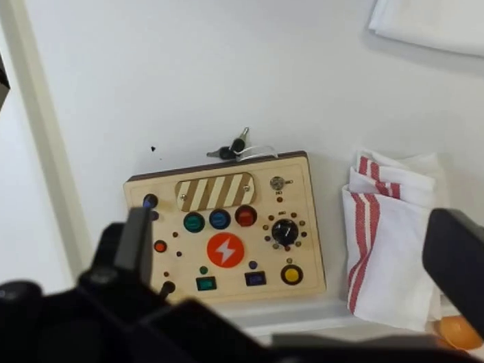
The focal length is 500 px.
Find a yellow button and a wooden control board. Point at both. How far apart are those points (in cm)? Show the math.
Yellow button: at (293, 274), depth: about 53.1 cm
Wooden control board: at (194, 245), depth: about 54.4 cm
Offset across the image: about 10.8 cm
Depth offset = 54.4 - 53.1 = 1.3 cm
Straight-line distance = sqrt(offset across the image^2 + depth offset^2) = sqrt(10.8^2 + 1.3^2) = 10.9 cm
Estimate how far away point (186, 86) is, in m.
0.533
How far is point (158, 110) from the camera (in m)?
0.545
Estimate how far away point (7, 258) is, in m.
0.644
